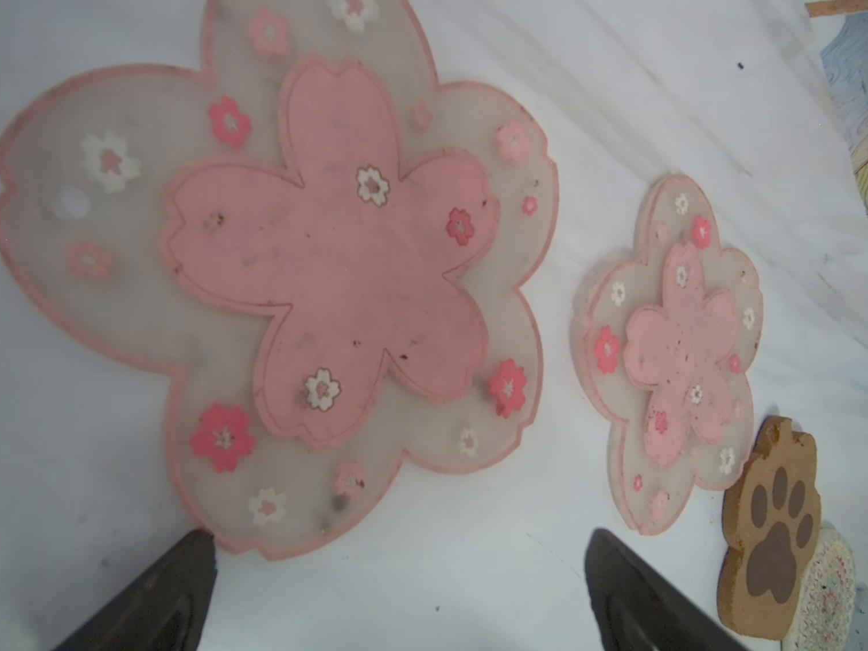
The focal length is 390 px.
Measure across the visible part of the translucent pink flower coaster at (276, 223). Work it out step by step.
Actual size ~ 14.7 cm
Edge pixels: (122, 361), (537, 126)
Size in pixels = sqrt((537 - 122)**2 + (361 - 126)**2) = 477 px
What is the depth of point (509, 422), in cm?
14.1
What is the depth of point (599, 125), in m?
0.158
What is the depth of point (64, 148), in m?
0.082
